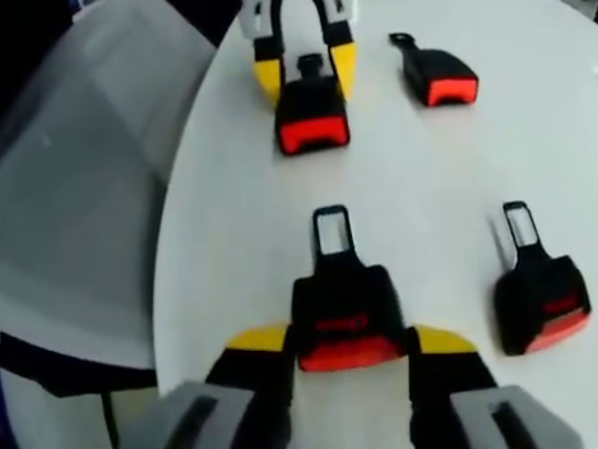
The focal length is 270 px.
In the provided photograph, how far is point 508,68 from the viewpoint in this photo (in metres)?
0.195

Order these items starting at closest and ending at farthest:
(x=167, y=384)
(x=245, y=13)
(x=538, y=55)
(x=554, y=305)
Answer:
(x=554, y=305) < (x=167, y=384) < (x=245, y=13) < (x=538, y=55)

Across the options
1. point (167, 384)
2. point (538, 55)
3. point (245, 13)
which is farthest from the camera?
point (538, 55)

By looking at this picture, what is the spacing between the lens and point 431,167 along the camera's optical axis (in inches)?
6.35

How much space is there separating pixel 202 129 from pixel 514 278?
0.278 meters

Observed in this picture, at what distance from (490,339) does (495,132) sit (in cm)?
15.7

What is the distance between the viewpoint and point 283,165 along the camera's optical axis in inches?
7.63

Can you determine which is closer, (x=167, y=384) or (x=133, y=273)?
(x=167, y=384)

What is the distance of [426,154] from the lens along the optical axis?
0.167 m

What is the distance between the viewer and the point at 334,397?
11.6 centimetres

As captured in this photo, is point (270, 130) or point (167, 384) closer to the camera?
point (167, 384)

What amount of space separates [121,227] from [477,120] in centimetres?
30.3

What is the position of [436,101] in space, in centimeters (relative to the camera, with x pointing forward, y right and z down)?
(17.7, 10.7, -9.8)

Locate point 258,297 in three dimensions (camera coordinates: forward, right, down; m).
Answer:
(0.152, -0.025, 0.043)

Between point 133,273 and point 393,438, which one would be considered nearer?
point 393,438

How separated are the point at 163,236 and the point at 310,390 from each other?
0.152m

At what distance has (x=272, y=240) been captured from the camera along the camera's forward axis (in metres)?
0.167

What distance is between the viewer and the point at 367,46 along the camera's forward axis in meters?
0.256

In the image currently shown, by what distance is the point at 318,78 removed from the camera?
0.199 m

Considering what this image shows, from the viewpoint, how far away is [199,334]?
0.150 m

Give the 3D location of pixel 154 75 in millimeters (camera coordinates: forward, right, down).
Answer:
(258, -184, -174)
